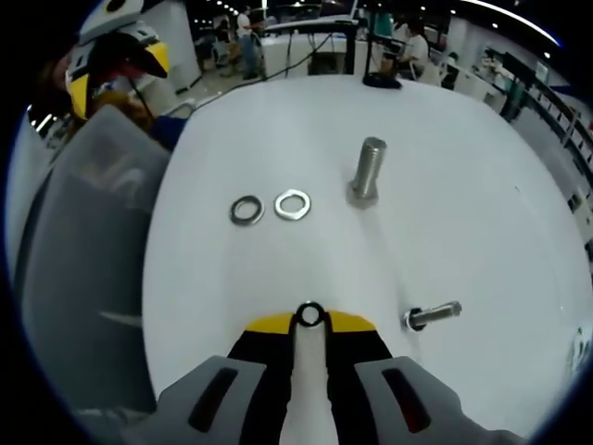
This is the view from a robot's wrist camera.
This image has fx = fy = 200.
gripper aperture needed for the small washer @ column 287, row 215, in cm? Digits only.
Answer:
3.4
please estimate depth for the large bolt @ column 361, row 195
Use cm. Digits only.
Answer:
17.2
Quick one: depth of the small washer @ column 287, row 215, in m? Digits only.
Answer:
0.176
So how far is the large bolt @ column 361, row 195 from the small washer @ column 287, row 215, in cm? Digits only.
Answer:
7.0
